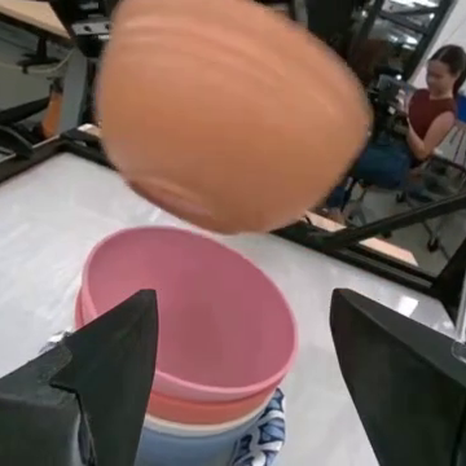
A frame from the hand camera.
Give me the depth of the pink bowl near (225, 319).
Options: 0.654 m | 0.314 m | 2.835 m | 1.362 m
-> 0.314 m
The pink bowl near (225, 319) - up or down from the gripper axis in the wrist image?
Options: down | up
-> down
